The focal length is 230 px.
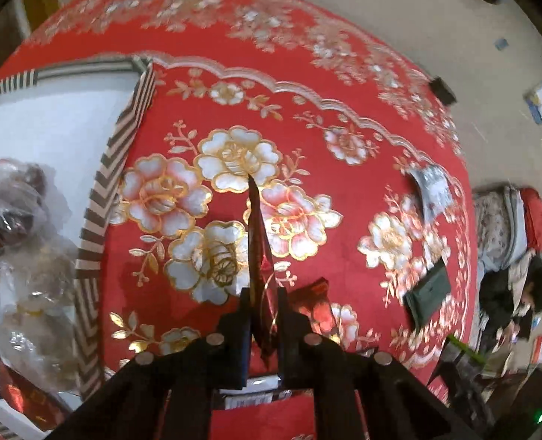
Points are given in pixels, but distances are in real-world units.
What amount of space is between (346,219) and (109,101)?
219 millimetres

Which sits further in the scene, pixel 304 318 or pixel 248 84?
pixel 248 84

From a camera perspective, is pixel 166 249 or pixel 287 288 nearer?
pixel 166 249

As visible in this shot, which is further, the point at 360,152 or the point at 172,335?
the point at 360,152

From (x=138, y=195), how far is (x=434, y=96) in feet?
1.85

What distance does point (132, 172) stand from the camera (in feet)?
0.43

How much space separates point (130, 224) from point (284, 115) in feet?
0.49

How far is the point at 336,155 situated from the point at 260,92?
0.292ft

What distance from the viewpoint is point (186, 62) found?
165mm

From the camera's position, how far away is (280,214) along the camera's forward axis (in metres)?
0.16

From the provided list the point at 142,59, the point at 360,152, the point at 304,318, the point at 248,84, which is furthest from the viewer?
the point at 360,152

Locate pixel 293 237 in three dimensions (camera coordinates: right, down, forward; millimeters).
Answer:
(16, 13, 164)

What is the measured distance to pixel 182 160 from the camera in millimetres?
147

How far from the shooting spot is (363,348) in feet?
0.54

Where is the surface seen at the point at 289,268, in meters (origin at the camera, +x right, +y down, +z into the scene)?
(0.013, 0.034, 0.158)

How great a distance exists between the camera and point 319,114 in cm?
20.1

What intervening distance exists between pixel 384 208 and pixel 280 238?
0.383ft

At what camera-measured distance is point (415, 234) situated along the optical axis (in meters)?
0.22

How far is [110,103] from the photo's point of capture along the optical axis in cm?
13.1

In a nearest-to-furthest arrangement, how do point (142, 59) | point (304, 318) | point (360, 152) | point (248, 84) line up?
point (304, 318), point (142, 59), point (248, 84), point (360, 152)

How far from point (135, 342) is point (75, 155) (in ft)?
0.45

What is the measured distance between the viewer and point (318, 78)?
0.708 feet

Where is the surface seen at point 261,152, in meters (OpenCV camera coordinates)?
(-0.007, -0.052, 0.170)
